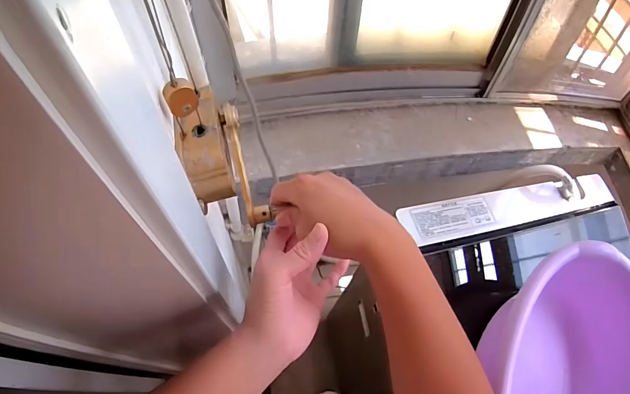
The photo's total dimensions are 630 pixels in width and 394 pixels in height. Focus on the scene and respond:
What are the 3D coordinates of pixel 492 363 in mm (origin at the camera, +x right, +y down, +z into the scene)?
(200, 166, 359)

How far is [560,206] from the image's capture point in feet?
2.19

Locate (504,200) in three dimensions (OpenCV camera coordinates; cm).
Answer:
(34.4, -0.6, 64.0)

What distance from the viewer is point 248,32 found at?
30.05 inches

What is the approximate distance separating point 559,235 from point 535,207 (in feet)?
2.78

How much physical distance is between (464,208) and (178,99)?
1.629 ft

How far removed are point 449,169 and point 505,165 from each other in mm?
165

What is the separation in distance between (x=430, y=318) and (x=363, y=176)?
0.45 meters

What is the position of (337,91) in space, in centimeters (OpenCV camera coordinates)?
(4.5, -18.9, 67.4)

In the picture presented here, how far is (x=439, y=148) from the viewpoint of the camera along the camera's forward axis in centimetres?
71.7

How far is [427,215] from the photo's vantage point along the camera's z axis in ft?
1.97

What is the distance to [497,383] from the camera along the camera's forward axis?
341mm

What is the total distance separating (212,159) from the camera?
1.001 ft

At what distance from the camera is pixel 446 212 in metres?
0.61

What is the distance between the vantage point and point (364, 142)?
0.69 m

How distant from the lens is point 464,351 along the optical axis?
0.27 meters
